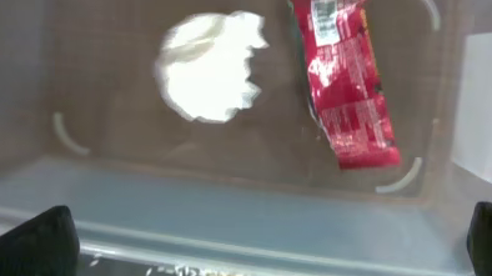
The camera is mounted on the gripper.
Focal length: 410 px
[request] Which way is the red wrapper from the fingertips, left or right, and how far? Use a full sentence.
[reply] The left-right offset of the red wrapper with respect to the end effector is 4.9 cm to the right.
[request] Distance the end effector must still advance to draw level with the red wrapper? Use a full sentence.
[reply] Measured along the approach axis, the fingertips are short of the red wrapper by 17.1 cm.
